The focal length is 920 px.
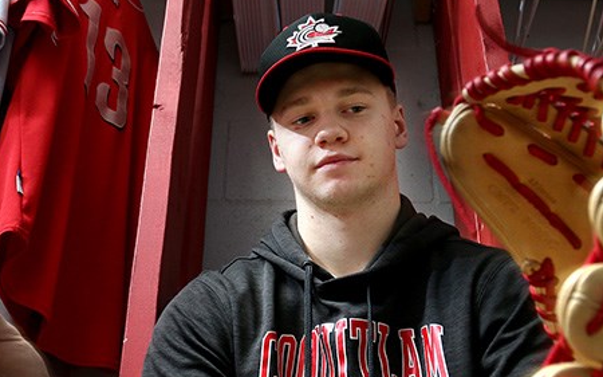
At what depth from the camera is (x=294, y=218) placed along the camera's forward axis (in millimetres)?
1337

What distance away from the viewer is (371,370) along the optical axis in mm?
1059

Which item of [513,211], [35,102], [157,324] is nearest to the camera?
[513,211]

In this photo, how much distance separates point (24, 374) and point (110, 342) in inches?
21.1

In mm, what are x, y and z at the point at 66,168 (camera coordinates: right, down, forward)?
(-356, -30, 1393)

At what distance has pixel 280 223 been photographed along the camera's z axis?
51.6 inches

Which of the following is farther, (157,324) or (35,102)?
(35,102)

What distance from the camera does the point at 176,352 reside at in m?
1.11

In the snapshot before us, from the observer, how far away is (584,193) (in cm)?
97

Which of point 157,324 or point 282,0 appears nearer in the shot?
point 157,324

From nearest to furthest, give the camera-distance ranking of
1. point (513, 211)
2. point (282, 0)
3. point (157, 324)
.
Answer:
point (513, 211)
point (157, 324)
point (282, 0)

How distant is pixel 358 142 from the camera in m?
1.23

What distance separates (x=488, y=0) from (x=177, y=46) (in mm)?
515

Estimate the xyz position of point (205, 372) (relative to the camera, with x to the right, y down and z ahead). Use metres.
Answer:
(-0.11, 0.22, 1.09)

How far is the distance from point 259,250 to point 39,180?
0.33 metres

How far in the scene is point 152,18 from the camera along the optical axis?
2013mm

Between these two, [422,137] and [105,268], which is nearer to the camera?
[105,268]

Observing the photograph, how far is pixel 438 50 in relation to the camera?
1.90 meters

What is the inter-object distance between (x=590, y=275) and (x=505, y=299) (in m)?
0.47

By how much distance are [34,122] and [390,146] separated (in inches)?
21.1

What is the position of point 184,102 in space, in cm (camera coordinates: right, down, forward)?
(-19, -14, 147)

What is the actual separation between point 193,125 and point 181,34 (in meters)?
0.20

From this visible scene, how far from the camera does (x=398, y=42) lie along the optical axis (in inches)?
77.6
